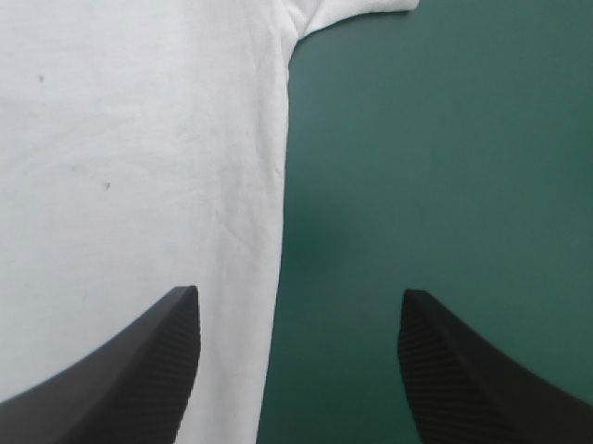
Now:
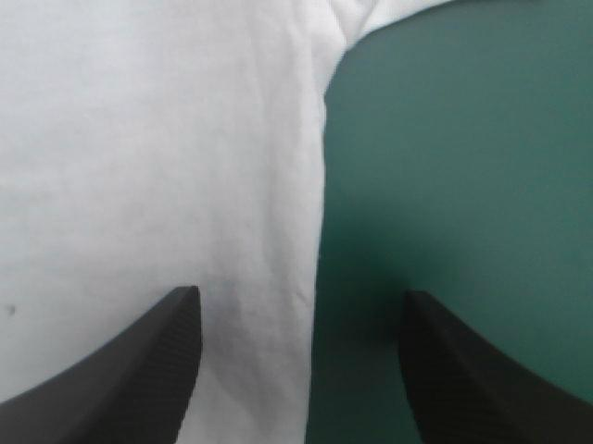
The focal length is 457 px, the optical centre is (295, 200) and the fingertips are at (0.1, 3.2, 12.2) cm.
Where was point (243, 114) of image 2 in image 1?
[243, 72]
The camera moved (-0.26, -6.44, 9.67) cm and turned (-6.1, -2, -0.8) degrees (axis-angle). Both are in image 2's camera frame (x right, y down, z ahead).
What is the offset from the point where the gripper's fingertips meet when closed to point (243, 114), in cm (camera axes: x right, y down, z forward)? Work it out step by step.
In image 1: (243, 72)
Lens distortion: small
With the camera's turn undone = (243, 72) rotated by (6.1, 2, 0.8) degrees = (260, 18)
Shift in y = 18 - 114 = -96 px
Pixels from centre = 18 - 200 = -182 px
Depth = (focal length * move down - pixels from centre * move ahead) / shift = (457 * (-6.44) - (-182) * 9.67) / (-96) = (-2943.08 - (-1759.94)) / (-96) = -1183.14 / (-96) = 12.3 cm
Right of the camera = (x - centre x) * depth / focal length = (243 - 295) * 12.3 / 457 = -1.4 cm
Down from the camera = (y - centre y) * depth / focal length = (114 - 200) * 12.3 / 457 = -2.3 cm
Offset = (right, down, depth) - fingertips = (-1.4, -2.3, 12.3) - (0.1, 3.2, 12.2) = (-1.5, -5.5, 0.1) cm
If I closed now, would that point be between the fingertips? no
